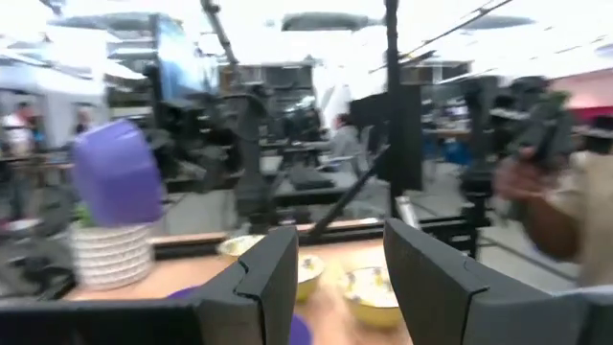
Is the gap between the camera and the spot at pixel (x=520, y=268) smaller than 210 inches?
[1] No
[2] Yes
2
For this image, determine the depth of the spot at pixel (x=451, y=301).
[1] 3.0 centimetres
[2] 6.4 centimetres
2
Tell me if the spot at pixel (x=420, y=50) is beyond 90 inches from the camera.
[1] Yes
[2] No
1
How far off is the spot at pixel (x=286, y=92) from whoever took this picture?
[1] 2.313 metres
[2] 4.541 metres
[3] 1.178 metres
2
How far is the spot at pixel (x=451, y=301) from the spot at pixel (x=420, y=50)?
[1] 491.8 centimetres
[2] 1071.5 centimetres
1
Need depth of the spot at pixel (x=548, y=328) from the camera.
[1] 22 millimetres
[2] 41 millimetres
2
